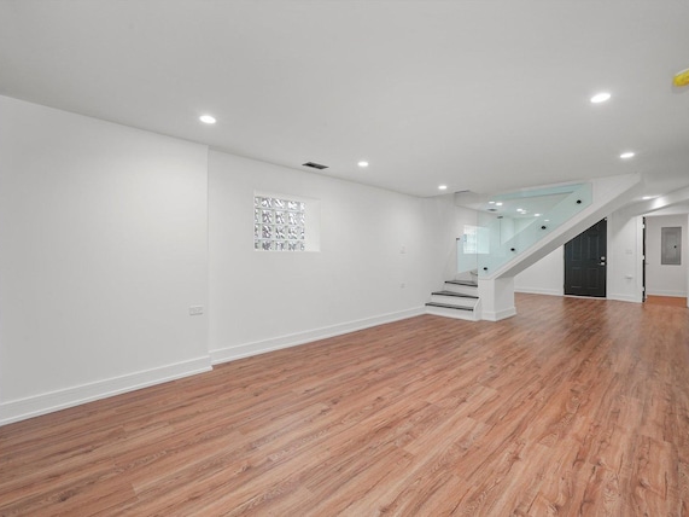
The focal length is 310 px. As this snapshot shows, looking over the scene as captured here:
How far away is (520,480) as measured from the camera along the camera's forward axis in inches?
72.6

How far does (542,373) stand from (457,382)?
3.48 ft

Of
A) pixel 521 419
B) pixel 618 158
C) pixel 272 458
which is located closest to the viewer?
pixel 272 458

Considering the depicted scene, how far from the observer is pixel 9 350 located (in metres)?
2.60

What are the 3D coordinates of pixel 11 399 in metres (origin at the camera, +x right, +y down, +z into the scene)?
(-2.74, 1.15, 2.61)

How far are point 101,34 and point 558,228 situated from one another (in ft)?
21.2

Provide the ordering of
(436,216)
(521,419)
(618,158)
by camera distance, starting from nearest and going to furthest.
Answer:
(521,419), (618,158), (436,216)

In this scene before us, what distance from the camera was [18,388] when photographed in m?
2.65

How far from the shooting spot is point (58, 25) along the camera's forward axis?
1.79m

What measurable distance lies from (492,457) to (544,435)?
22.4 inches

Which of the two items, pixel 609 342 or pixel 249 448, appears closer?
pixel 249 448

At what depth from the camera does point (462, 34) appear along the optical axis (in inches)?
70.9

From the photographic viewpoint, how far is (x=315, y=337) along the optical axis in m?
4.98

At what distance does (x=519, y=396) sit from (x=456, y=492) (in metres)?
1.56

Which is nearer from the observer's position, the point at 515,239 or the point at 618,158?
the point at 618,158

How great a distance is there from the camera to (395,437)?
2.30 metres

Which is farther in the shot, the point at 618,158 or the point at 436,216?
the point at 436,216

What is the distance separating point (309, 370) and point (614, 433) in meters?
2.81

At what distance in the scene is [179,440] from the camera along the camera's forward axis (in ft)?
7.60

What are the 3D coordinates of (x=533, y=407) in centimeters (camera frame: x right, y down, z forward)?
(168, 132, 273)

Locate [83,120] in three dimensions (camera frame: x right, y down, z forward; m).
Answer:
(-2.44, -1.30, 2.96)

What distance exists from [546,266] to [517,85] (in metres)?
9.30

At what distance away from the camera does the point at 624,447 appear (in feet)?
7.02
